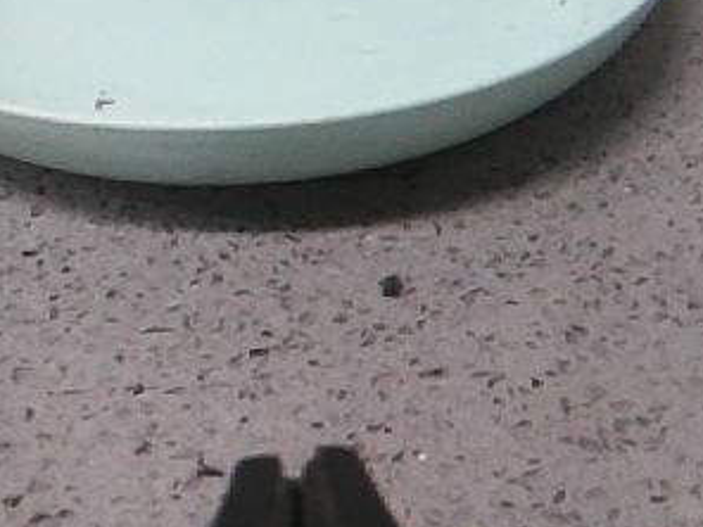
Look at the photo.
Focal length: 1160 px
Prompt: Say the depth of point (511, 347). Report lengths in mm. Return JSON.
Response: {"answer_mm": 191}

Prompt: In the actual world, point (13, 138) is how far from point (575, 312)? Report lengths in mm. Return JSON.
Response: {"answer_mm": 103}

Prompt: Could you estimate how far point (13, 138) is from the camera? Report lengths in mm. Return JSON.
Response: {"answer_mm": 205}

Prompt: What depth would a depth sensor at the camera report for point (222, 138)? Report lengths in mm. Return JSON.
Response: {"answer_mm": 194}

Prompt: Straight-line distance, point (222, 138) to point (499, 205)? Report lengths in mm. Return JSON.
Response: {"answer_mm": 57}

